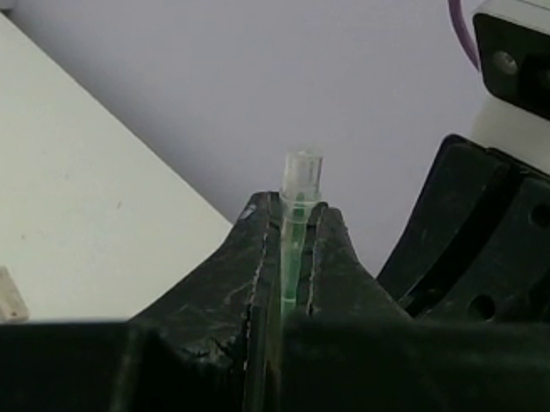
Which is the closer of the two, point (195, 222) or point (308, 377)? point (308, 377)
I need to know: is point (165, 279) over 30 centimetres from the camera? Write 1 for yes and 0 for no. 1
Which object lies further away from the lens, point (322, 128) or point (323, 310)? point (322, 128)
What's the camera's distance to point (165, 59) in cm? 86.3
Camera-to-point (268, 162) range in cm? 84.6
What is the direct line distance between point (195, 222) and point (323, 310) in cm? 72.7
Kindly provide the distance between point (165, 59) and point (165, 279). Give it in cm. 31.1
